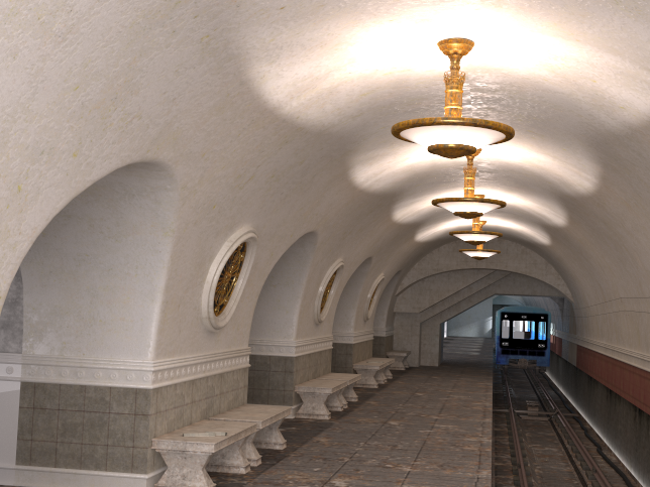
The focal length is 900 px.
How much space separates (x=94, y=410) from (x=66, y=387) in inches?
13.9

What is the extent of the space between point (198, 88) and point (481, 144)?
2313mm

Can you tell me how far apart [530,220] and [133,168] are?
43.3 ft

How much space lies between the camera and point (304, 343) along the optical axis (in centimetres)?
1480

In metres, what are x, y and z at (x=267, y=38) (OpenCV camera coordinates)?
(-0.40, -1.45, 6.37)

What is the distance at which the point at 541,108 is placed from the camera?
9094 mm

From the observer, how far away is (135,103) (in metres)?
5.98

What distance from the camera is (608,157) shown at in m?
9.80

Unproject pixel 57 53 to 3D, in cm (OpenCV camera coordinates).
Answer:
(-144, -102, 490)

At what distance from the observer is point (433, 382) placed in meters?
22.1

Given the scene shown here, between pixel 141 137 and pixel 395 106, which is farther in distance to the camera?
pixel 395 106

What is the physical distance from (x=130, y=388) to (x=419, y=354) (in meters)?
20.5

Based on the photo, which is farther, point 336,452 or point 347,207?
point 347,207

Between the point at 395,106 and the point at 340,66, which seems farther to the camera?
the point at 395,106

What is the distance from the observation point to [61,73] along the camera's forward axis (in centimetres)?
507

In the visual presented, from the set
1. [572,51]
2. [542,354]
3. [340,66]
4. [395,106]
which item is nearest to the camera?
[572,51]

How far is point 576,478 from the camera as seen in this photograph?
52.4 ft

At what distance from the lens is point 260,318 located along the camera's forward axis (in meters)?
14.3

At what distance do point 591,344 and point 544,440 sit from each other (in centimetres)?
296

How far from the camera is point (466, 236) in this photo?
54.2ft

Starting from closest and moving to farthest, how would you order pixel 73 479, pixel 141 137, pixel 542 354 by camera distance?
pixel 141 137 < pixel 73 479 < pixel 542 354

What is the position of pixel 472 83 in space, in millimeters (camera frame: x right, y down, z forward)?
(1429, -1550, 8621)

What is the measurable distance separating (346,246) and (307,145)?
637 cm
